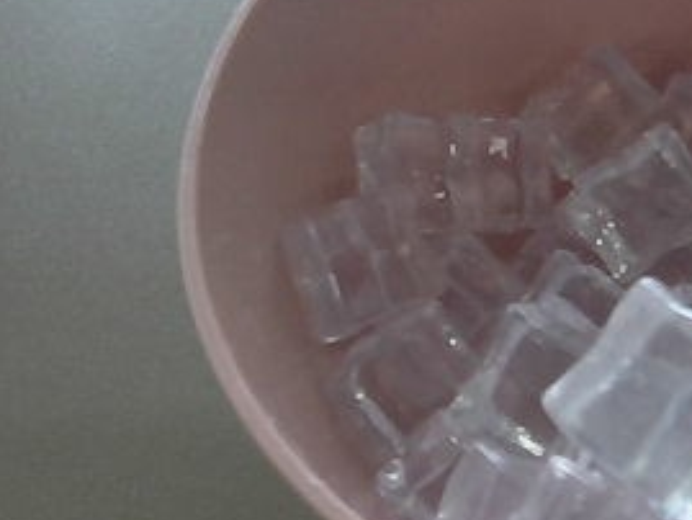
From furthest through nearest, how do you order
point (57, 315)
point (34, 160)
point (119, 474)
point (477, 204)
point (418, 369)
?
point (34, 160) > point (57, 315) > point (119, 474) > point (477, 204) > point (418, 369)

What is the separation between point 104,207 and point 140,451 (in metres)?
0.084

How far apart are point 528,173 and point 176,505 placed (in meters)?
0.111

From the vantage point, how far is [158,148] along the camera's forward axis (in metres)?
0.350

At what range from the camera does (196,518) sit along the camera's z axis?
10.73 inches

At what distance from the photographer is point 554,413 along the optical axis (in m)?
0.195

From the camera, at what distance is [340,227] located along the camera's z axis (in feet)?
0.744

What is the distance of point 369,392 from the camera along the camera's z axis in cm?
21.5

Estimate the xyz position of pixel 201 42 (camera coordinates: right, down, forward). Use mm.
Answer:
(-45, -68, 375)

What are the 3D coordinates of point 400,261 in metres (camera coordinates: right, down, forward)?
(0.010, 0.000, 0.230)

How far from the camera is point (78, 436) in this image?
29.5 centimetres

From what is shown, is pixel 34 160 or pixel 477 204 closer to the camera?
pixel 477 204

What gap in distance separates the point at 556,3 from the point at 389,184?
60mm

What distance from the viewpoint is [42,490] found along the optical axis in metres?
0.287

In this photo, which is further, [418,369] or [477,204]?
[477,204]

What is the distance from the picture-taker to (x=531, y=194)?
251 mm

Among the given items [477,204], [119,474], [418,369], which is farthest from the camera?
[119,474]

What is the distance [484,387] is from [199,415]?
100mm

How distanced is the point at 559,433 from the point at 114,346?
5.85 inches

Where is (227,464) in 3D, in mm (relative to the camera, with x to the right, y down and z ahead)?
(-28, 48, 279)

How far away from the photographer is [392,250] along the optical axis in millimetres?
230

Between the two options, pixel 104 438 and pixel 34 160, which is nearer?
pixel 104 438
